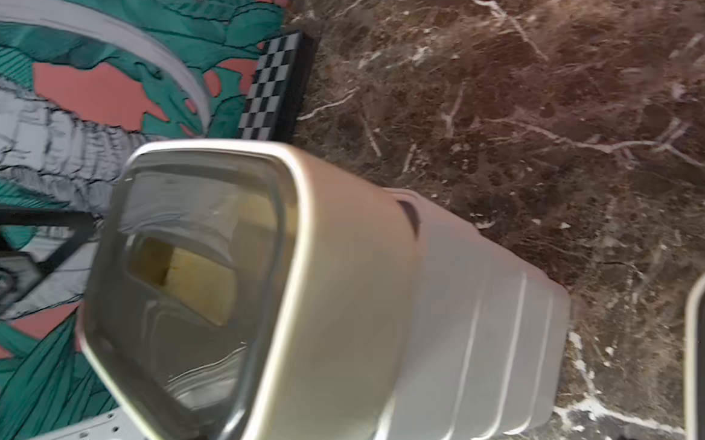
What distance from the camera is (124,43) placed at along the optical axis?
732 millimetres

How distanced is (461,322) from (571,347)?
0.196 metres

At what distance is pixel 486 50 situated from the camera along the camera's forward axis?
482mm

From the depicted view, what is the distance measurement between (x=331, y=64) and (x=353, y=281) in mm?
621

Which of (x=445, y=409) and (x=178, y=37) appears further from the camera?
(x=178, y=37)

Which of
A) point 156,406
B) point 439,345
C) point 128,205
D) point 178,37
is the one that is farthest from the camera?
point 178,37

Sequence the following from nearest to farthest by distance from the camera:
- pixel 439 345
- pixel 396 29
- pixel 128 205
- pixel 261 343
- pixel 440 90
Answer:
pixel 261 343, pixel 439 345, pixel 128 205, pixel 440 90, pixel 396 29

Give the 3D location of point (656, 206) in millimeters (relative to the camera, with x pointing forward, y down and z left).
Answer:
(316, -11, -261)

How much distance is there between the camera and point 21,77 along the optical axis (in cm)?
65.2

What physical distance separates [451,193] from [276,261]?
1.189 feet

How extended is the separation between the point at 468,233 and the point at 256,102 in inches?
25.20

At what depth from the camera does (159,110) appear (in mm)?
776

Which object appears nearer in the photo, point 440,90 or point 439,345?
point 439,345

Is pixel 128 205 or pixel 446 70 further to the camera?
pixel 446 70

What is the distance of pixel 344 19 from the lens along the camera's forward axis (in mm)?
710

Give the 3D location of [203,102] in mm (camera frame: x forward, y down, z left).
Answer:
(825, -208, 276)

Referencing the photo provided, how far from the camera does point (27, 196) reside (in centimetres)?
66.8

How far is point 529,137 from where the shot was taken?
1.360ft

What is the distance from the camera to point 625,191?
0.335 metres

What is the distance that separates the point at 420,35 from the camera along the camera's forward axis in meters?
0.569

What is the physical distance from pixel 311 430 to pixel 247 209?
77mm

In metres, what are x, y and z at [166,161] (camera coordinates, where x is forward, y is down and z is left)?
(0.217, -0.027, 0.090)

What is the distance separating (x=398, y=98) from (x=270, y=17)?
476 millimetres
